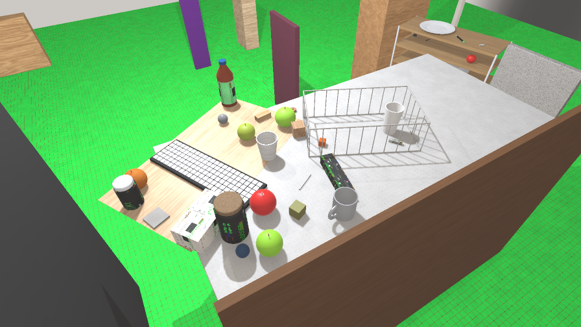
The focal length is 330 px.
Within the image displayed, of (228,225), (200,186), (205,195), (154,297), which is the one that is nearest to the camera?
(228,225)

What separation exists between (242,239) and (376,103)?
86.3 cm

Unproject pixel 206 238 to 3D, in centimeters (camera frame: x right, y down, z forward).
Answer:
(-23.4, 20.8, 90.5)

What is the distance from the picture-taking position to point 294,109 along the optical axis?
139.0cm

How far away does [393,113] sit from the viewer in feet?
3.918

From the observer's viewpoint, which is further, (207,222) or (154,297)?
(154,297)

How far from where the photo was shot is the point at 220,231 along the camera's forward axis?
2.979 ft

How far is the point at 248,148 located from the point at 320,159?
0.925 feet

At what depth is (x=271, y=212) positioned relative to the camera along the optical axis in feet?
3.223

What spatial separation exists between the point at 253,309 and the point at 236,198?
323 millimetres

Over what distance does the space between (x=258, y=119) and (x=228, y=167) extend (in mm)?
291

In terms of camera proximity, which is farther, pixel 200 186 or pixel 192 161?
pixel 192 161

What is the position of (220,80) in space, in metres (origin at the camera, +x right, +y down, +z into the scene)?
(-0.289, -0.340, 1.339)

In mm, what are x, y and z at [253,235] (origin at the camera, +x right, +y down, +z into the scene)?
(-107, 212, 955)

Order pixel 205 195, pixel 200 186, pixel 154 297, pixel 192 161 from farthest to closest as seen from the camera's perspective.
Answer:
pixel 154 297 → pixel 192 161 → pixel 200 186 → pixel 205 195

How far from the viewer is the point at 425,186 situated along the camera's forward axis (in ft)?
3.549

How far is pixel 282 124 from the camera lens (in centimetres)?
127.9

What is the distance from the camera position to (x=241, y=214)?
2.839 feet

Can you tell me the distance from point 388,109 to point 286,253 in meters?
0.651

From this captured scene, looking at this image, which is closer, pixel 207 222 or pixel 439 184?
pixel 439 184

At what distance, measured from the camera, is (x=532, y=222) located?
197.8 centimetres

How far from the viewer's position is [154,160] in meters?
1.171

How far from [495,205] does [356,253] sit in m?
0.676
